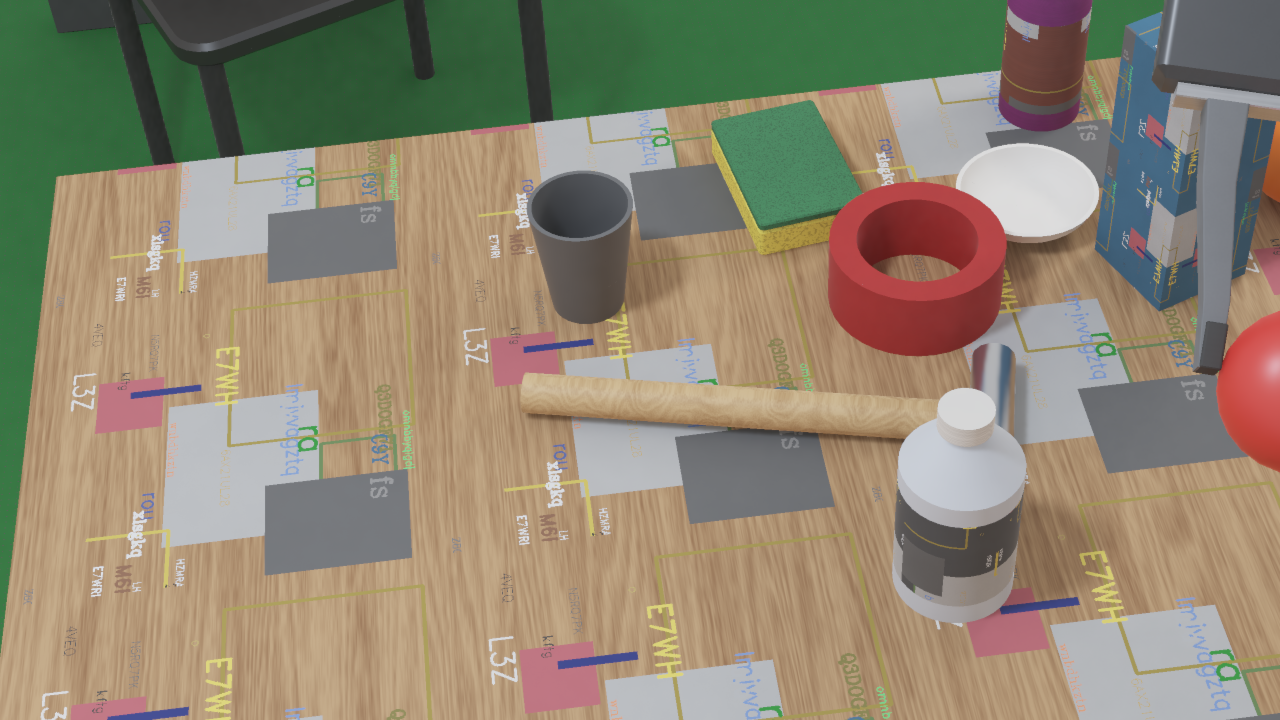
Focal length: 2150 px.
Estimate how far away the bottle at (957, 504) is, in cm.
113.5
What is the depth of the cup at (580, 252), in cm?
135.8
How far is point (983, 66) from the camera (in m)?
2.91
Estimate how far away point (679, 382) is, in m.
1.33
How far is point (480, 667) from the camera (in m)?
1.19
